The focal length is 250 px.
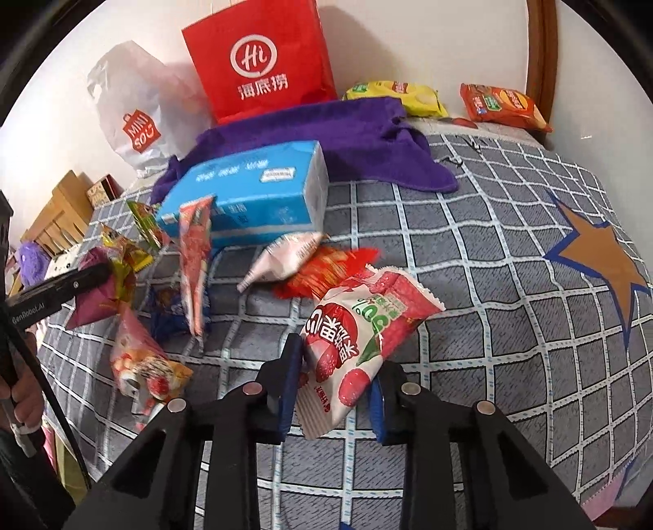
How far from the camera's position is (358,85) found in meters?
0.363

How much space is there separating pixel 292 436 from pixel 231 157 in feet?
0.796

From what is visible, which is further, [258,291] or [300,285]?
[258,291]

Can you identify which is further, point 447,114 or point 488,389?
point 447,114

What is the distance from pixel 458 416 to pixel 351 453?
8.2 cm

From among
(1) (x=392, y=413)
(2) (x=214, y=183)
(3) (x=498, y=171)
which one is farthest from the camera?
(3) (x=498, y=171)

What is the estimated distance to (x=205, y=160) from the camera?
0.351m

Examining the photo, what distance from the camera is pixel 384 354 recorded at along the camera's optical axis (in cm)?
8.4

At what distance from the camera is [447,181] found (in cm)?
22.1

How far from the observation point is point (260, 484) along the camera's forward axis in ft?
0.358

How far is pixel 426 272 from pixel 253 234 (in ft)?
0.477

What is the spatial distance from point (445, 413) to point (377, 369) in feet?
0.095

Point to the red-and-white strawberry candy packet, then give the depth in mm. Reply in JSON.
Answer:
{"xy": [360, 330], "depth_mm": 89}

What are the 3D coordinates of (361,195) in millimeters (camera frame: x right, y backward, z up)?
(30, -237, 80)

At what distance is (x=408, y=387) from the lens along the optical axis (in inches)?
3.01

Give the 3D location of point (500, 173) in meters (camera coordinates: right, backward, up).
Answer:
(0.199, -0.229, 0.122)

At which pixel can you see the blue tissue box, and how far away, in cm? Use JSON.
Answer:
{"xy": [254, 188], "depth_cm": 17.8}

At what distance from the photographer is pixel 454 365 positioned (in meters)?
0.130

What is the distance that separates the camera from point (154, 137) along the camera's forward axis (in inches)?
13.84
